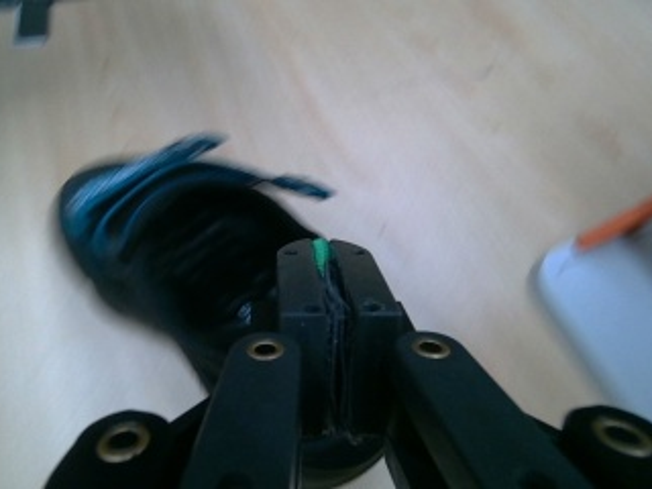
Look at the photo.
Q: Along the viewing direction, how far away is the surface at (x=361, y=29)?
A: Somewhere near 330 mm.
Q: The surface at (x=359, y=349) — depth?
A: Depth: 78 mm.
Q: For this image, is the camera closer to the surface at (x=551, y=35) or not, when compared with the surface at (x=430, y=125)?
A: No
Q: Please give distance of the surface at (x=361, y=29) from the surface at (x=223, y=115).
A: Just about 132 mm.
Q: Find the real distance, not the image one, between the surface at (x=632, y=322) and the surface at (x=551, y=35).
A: About 232 mm, straight-line.
